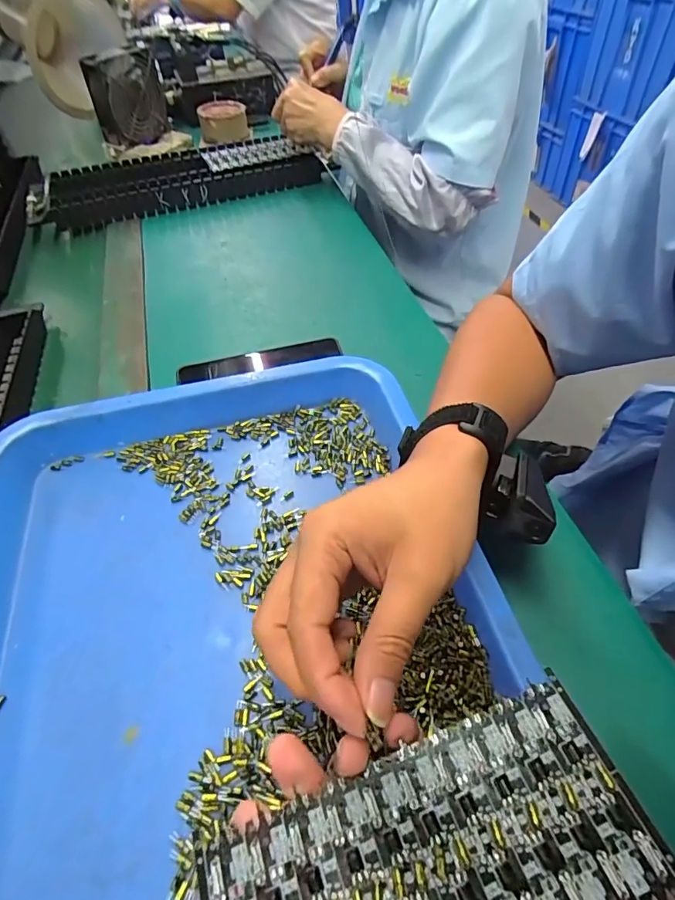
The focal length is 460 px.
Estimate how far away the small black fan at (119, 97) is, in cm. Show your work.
Opposite edges: (123, 50), (150, 144)
Physical size: about 16.1 cm
Size in pixels = sqrt((150 - 123)^2 + (144 - 50)^2) = 98 px
Distance = focal length * physical size / size in pixels = 460 * 16.1 / 98 = 75.6 cm
